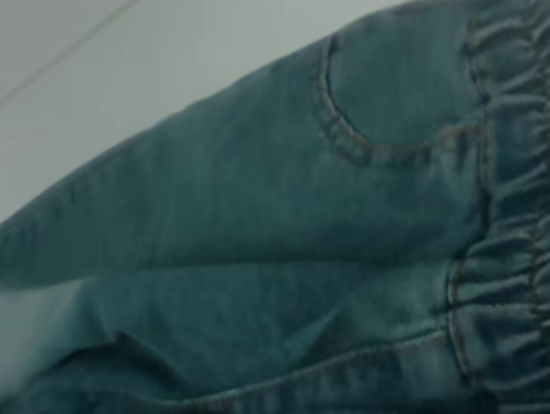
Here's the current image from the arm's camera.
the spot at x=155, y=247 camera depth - 47 centimetres.
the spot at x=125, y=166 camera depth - 51 centimetres.
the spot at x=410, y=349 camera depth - 32 centimetres.
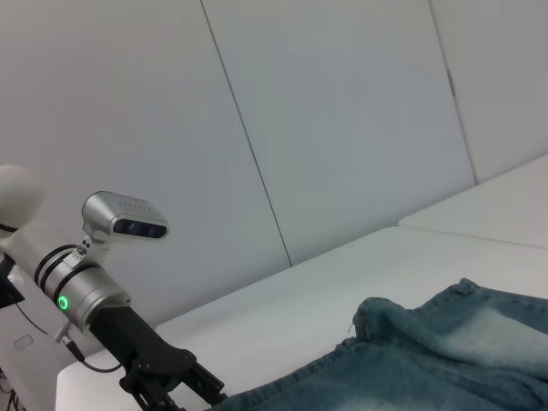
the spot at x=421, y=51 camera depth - 97 centimetres.
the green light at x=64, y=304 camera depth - 53 centimetres.
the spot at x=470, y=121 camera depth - 101 centimetres.
